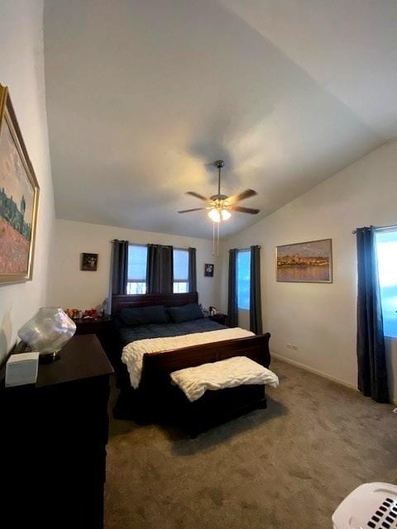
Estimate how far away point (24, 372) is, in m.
0.892
